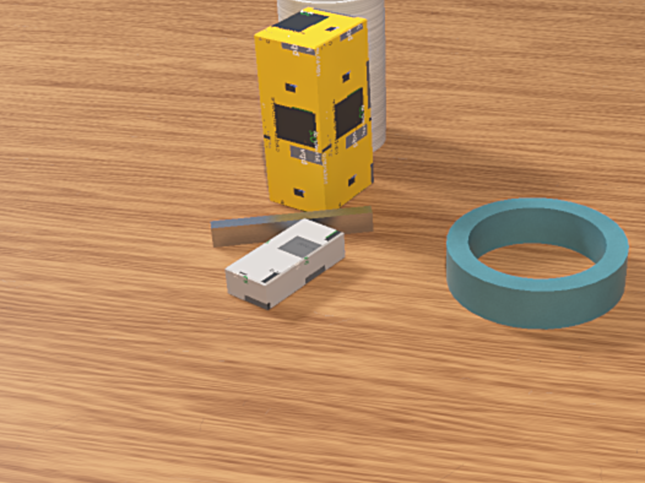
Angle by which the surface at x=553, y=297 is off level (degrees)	88 degrees
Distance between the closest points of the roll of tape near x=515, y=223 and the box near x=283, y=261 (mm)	61 mm
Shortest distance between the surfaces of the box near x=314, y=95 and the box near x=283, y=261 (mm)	30 mm
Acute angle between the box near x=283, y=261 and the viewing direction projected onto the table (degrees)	42 degrees
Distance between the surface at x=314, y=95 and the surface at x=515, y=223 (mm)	138 mm
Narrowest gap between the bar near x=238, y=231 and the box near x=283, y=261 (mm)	6 mm
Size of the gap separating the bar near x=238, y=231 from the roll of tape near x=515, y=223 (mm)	57 mm
